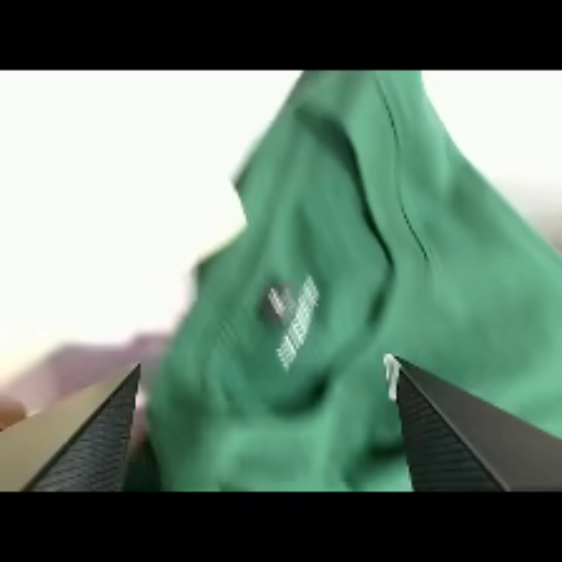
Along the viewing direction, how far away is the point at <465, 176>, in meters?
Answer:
It's 0.362 m away.
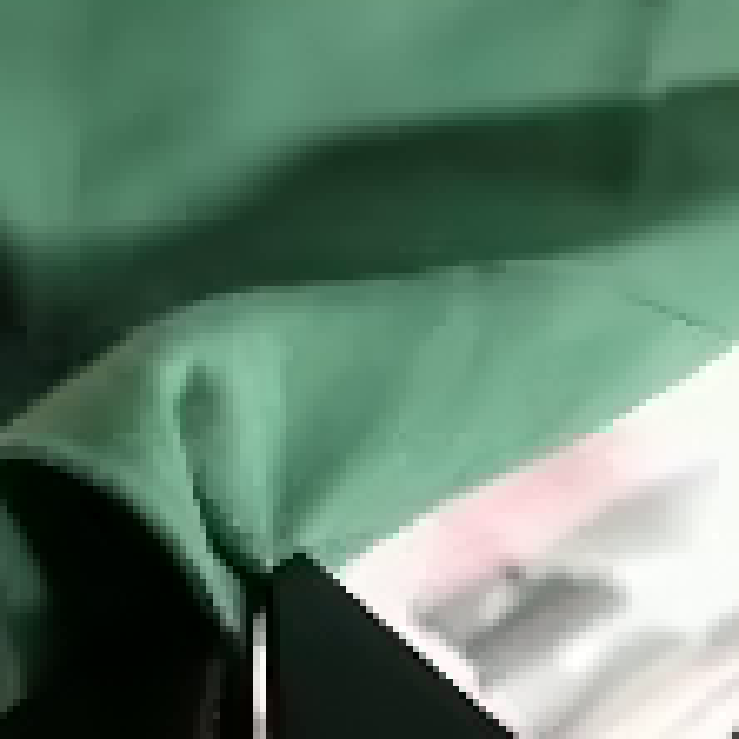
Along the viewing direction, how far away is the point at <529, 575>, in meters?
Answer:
It's 0.588 m away.
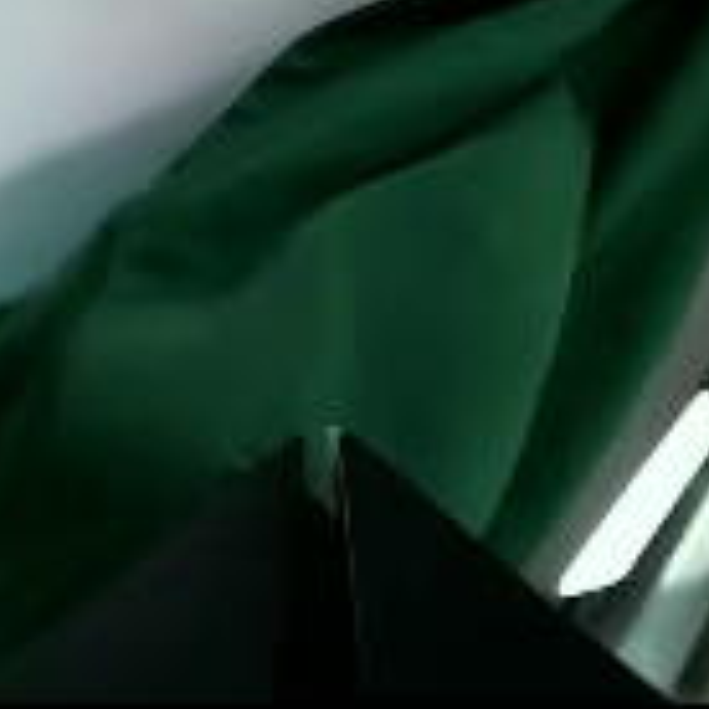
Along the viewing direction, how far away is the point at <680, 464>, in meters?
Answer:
It's 0.766 m away.
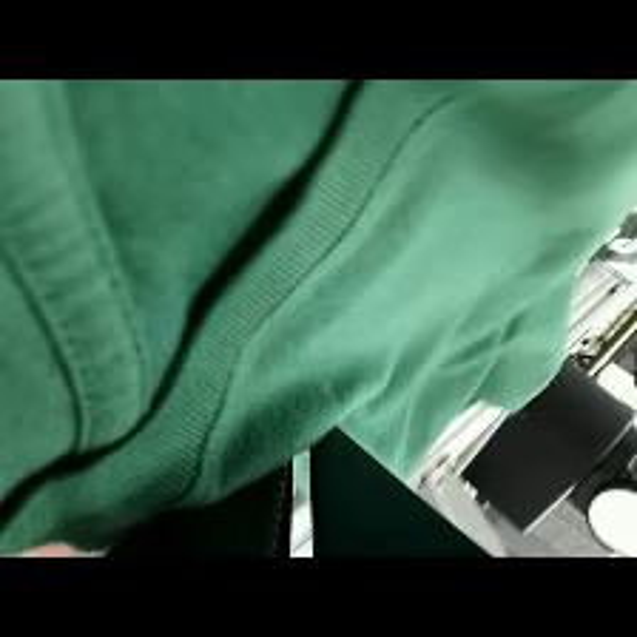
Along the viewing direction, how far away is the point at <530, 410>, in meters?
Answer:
It's 0.547 m away.
